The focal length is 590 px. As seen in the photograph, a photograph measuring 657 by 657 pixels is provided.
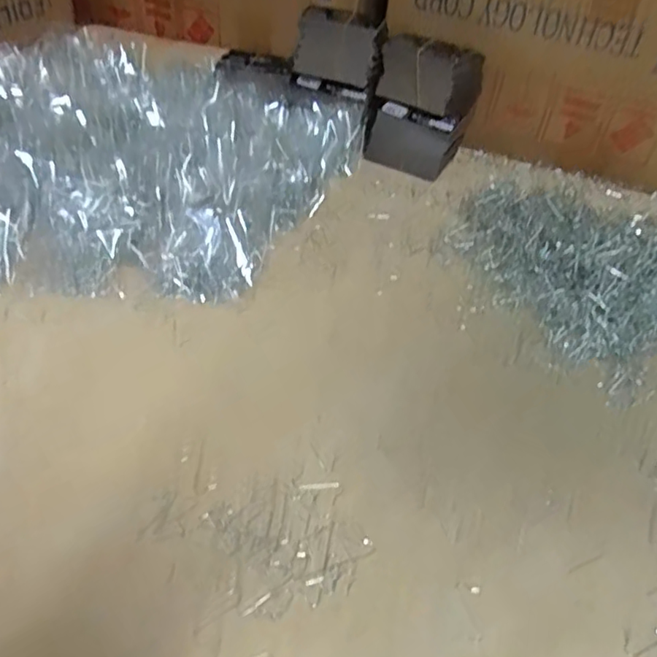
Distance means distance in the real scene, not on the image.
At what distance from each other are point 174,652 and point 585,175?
0.73m

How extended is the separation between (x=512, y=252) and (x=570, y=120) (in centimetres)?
26.3

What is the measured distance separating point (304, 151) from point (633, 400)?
41.0cm

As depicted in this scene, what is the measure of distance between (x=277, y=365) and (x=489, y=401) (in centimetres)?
17.7

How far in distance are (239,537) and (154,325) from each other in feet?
0.68

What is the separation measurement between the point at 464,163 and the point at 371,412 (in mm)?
427

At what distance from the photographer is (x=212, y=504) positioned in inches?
15.40

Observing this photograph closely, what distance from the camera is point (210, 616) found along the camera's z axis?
341 millimetres

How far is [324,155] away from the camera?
658mm

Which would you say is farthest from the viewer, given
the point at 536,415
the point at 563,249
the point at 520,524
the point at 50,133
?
the point at 50,133

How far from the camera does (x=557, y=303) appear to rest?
55.5 centimetres

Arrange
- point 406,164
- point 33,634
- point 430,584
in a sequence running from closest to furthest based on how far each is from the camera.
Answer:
point 33,634
point 430,584
point 406,164

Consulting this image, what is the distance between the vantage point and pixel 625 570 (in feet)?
1.27

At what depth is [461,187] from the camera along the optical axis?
0.71 meters

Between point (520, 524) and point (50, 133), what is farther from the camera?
point (50, 133)

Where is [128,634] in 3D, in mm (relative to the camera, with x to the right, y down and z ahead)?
(-112, 171, 328)

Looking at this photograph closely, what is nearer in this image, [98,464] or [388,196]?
[98,464]

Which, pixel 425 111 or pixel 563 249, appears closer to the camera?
pixel 563 249

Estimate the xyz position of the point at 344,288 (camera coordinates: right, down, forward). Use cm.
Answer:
(1.5, -3.8, 56.0)

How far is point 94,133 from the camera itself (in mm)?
631

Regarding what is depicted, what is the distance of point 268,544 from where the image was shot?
1.236 ft

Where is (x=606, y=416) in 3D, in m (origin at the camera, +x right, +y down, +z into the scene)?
(0.230, 0.073, 0.484)

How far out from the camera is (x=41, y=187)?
56.4 cm
